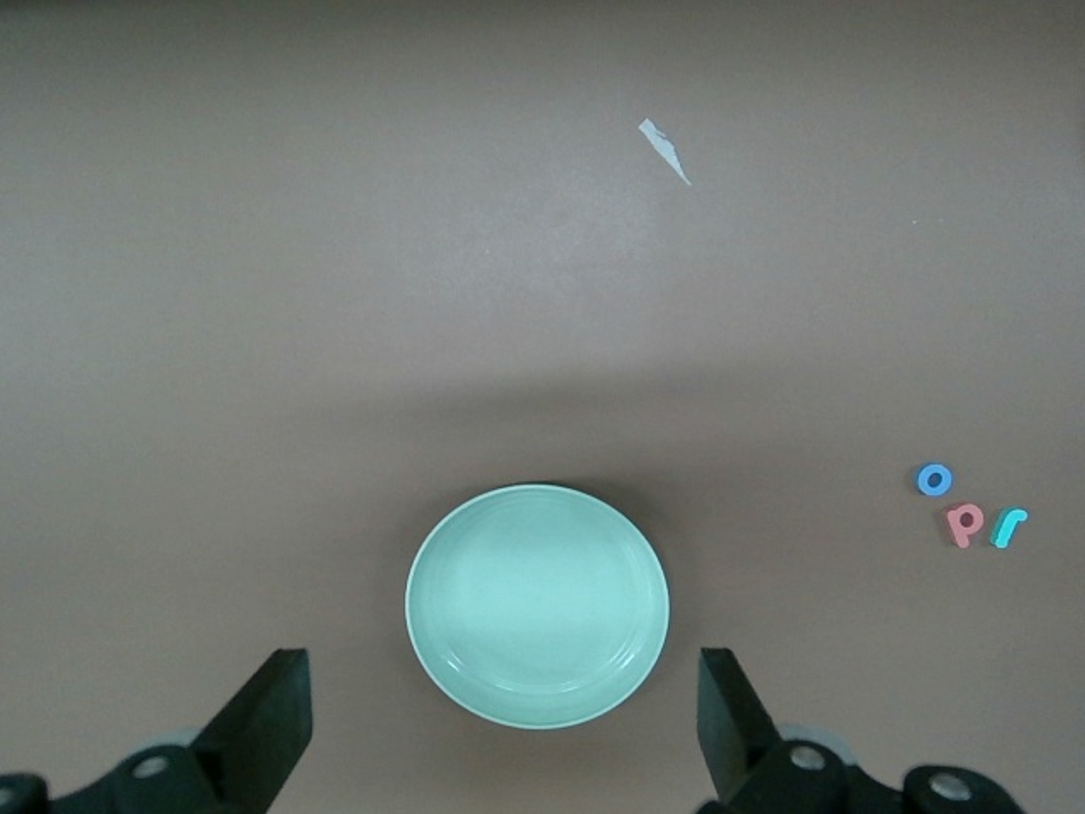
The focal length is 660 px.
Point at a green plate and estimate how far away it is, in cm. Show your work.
Pixel: (536, 589)
Edge pixels: (421, 548), (653, 664)
Apparent size = sqrt((653 - 421)^2 + (664 - 548)^2) = 259 px
True size: about 19.6 cm
Distance from the camera = focal length * true size / apparent size = 660 * 19.6 / 259 = 49.9 cm
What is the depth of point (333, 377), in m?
0.489
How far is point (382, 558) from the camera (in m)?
0.513
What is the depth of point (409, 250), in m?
0.471
